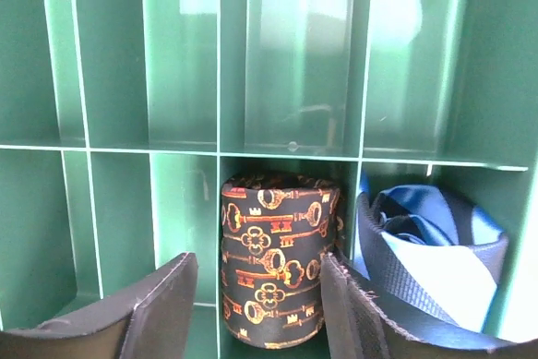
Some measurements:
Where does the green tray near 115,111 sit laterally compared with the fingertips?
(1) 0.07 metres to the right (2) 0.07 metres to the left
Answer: (2)
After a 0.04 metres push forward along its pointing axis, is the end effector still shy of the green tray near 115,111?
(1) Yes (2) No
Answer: (1)
